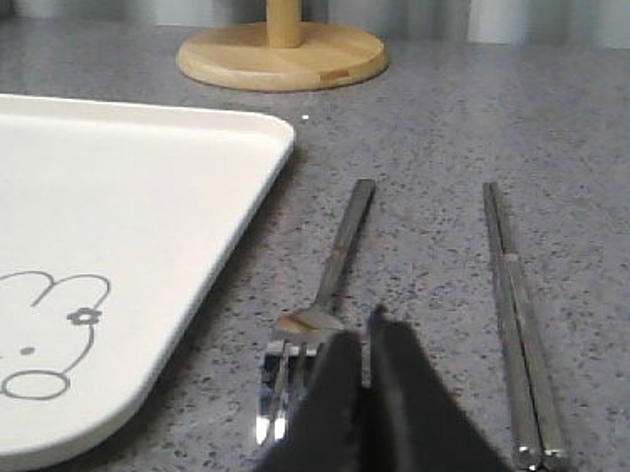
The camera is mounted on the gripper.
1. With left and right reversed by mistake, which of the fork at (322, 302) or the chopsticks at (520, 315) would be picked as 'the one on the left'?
the chopsticks
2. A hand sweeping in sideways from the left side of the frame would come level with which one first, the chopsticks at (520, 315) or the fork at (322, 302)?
the fork
